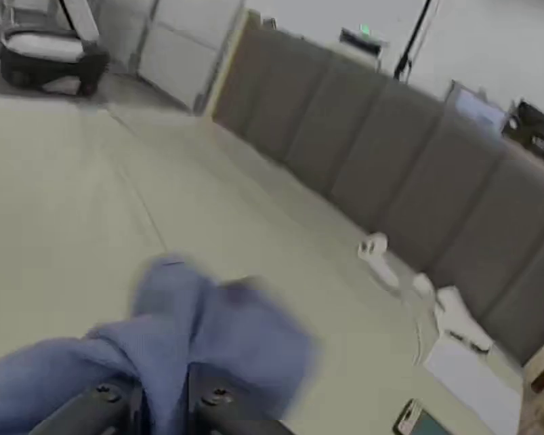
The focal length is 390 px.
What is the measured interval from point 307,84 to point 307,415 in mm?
817

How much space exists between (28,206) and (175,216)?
0.229 metres

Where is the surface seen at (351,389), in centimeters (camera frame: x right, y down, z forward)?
(10.5, 20.6, 43.9)

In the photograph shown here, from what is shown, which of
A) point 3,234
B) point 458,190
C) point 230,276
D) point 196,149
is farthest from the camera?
point 196,149

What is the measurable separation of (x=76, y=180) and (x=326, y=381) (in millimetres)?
461

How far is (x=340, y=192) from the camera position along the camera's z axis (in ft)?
3.111

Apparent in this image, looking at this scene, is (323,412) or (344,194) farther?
(344,194)

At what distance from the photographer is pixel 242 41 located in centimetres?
109.2

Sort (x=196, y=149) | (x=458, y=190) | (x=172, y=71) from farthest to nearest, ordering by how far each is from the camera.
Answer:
(x=172, y=71) > (x=196, y=149) > (x=458, y=190)

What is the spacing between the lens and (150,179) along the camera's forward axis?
65.7cm

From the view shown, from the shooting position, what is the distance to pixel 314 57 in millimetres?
961

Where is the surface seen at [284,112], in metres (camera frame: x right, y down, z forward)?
(0.040, -0.281, 1.025)

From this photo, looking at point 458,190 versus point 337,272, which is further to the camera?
point 458,190

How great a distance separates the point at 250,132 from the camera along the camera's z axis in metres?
1.101

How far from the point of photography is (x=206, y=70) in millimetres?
2672

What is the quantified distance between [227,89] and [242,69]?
82mm

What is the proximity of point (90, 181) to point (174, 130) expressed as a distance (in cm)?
44.1

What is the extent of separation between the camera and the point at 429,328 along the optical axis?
660 millimetres

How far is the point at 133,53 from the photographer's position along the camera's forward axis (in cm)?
316.4

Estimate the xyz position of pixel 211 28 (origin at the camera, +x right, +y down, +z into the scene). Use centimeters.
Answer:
(-39.0, -138.9, 259.4)

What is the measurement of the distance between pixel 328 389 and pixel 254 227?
1.084 ft

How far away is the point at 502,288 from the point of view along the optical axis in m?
0.734

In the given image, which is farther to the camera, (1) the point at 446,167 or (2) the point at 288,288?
(1) the point at 446,167
